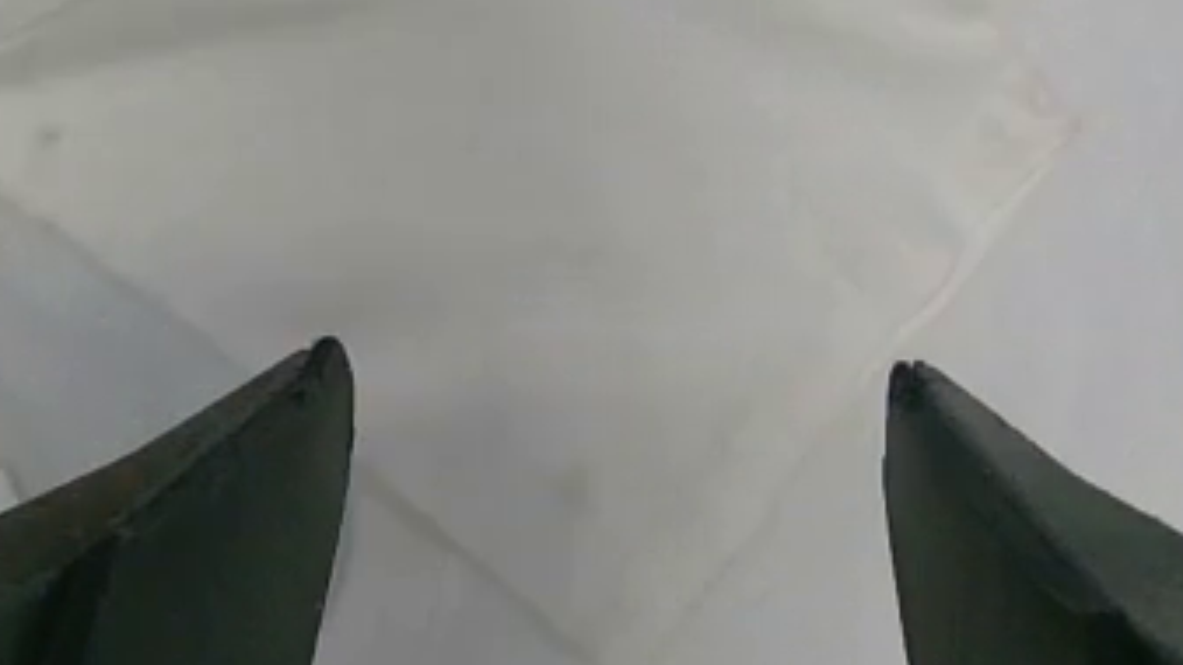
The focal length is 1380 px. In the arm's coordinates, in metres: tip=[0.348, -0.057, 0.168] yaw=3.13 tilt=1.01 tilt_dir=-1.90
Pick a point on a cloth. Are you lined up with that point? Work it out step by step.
Cloth: at (561, 5)
Where the gripper would land if it went straight down: (325, 339)
Gap right in the picture ≈ 0.050 m
Gap up in the picture ≈ 0.075 m
Picture right, in the arm's axes = (cos(yaw), sin(yaw)) = (cos(3.13), sin(3.13)) = (-1.000, 0.012)
Picture up, in the arm's axes = (-sin(yaw), cos(yaw)) = (-0.012, -1.000)
Move = gap right × picture right + gap up × picture up = 0.050 × (-1.000, 0.012) + 0.075 × (-0.012, -1.000) = (-0.051, -0.074) m
Target = tip + move = (0.348, -0.057) + (-0.051, -0.074) = (0.297, -0.131) m
Length of the move = √((-0.051)² + (-0.074)²) = 0.090 m
Lined up (within 0.02 m)? 0.090 ≥ 0.02, so no
